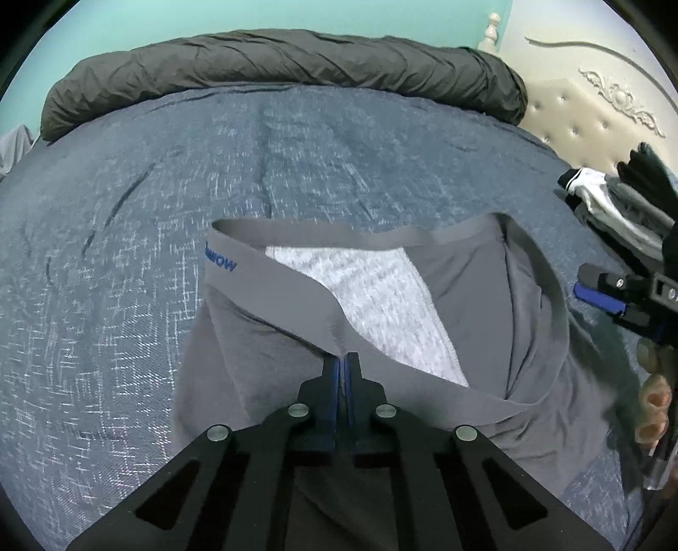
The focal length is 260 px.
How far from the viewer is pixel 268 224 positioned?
159mm

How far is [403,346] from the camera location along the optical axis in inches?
5.36

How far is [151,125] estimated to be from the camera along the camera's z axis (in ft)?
0.982

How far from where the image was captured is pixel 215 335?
0.391 ft

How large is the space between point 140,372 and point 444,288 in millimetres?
192

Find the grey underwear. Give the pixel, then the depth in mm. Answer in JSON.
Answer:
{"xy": [263, 339], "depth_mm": 120}

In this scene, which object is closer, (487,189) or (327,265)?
(327,265)

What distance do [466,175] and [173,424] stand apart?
1.348 ft

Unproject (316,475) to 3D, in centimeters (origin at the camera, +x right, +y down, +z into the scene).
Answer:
(-0.9, 7.6, 8.5)

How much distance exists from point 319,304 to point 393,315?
46 millimetres

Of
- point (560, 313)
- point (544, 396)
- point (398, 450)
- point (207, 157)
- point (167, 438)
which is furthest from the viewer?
point (207, 157)

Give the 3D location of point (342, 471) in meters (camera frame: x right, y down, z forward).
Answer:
(0.001, 0.075, 0.087)

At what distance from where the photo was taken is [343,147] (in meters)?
0.292

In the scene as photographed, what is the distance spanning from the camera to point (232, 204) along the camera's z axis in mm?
187

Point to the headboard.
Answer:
(593, 110)

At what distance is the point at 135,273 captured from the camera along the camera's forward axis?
0.133 metres

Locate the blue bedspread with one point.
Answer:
(106, 254)

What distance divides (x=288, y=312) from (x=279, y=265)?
2.5 centimetres

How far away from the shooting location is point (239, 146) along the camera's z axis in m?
0.262

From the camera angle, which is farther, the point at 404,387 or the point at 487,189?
the point at 487,189
